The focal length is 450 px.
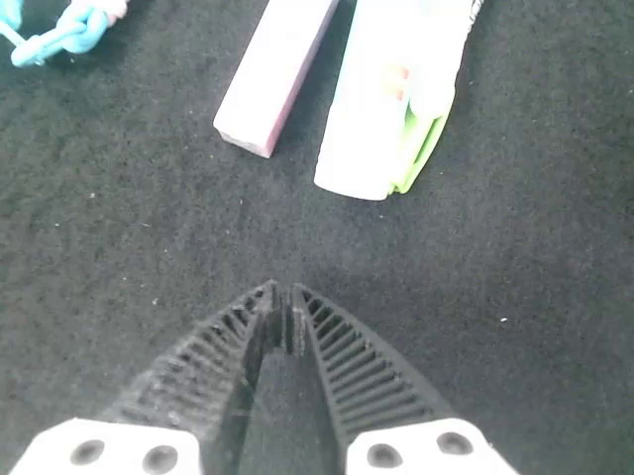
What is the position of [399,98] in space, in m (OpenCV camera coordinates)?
(0.025, -0.037, 0.126)

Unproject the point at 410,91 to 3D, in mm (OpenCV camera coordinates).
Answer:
(28, -40, 129)

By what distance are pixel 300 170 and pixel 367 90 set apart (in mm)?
31

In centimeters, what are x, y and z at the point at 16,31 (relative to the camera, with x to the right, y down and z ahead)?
(-9.7, -6.6, 14.8)

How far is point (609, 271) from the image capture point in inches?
5.42

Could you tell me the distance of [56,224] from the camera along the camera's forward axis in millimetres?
145

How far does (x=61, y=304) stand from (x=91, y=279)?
0.01 m

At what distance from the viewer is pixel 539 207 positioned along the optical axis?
140 mm

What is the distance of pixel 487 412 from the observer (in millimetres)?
135

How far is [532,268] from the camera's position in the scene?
0.454 ft

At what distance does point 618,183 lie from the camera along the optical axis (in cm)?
14.0

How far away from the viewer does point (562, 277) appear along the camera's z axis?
5.43 inches

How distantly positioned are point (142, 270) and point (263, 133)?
0.189 feet

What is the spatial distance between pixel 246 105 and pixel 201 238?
4.4 cm

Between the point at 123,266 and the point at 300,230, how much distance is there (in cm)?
5.7

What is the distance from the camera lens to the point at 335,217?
0.14 m

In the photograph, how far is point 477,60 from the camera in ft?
0.46

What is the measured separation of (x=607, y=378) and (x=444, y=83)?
0.331ft
